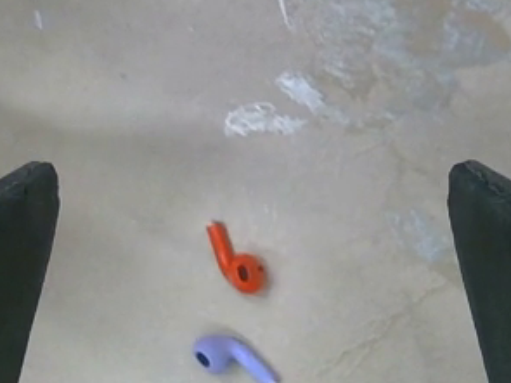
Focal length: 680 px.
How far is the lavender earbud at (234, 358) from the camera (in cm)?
25.5
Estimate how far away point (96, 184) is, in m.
0.287
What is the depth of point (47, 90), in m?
0.303
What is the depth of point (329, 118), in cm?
27.0
